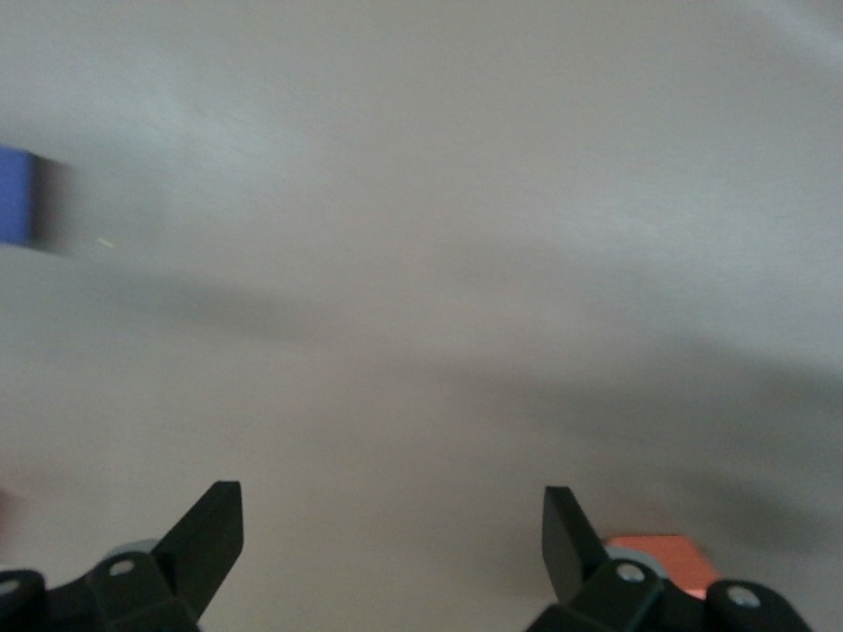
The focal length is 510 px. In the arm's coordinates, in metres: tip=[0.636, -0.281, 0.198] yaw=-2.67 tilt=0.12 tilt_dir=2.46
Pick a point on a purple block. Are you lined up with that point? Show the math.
Purple block: pixel (9, 191)
Going straight down, the gripper lands at: (397, 355)
Gap right in the picture: about -0.240 m
Gap up in the picture: about 0.116 m
Picture right, in the arm's axes = (cos(yaw), sin(yaw)) = (cos(-2.67), sin(-2.67)) = (-0.891, -0.454)
Picture up, in the arm's axes = (-sin(yaw), cos(yaw)) = (0.454, -0.891)
Move = gap right * picture right + gap up * picture up = -0.240 * (-0.891, -0.454) + 0.116 * (0.454, -0.891) = (0.267, 0.006) m
New position = tip + move = (0.636, -0.281) + (0.267, 0.006) = (0.903, -0.275) m
Length of the move = sqrt(0.267^2 + 0.006^2) = 0.267 m
Lined up (within 0.02 m)? 0.267 >= 0.02, so no
